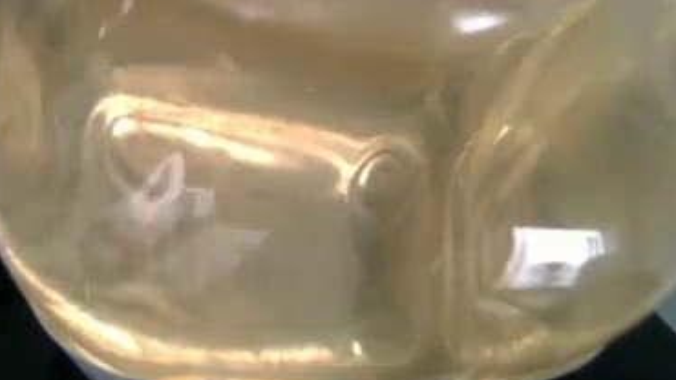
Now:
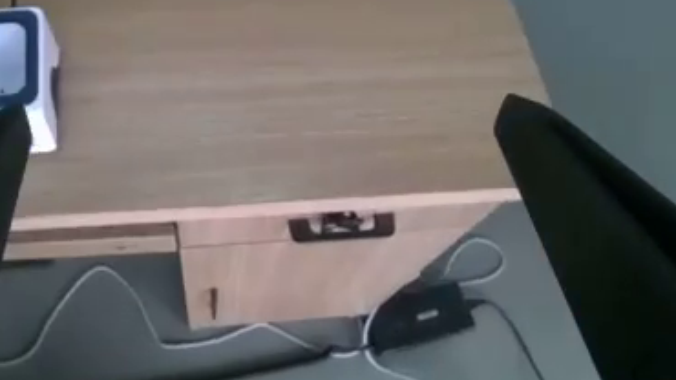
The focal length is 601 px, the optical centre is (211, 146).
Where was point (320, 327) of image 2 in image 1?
out of view
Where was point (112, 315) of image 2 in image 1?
out of view
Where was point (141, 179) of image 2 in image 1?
out of view
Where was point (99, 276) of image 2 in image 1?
out of view
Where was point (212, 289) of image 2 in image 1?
out of view
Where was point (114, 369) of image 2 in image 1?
out of view
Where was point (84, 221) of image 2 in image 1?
out of view
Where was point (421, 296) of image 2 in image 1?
out of view
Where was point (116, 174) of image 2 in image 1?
out of view
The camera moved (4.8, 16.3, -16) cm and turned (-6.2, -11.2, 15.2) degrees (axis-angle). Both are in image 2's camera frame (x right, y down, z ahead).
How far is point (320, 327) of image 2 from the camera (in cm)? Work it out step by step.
Match in image 1: out of view, so can't triangulate
Depth by eye ≈ 117.5 cm
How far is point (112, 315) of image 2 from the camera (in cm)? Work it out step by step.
Match in image 1: out of view, so can't triangulate
Depth by eye ≈ 112.2 cm
